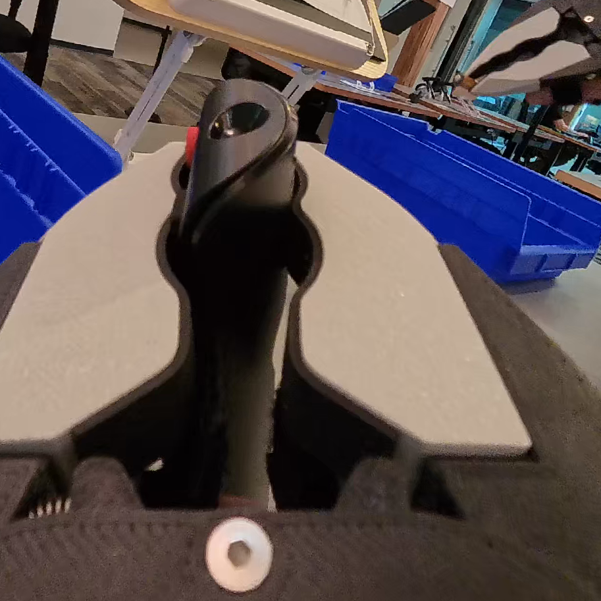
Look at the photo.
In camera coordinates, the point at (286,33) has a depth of 15 in.
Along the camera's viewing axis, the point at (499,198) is 21 in out.
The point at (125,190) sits 4 in from the camera.
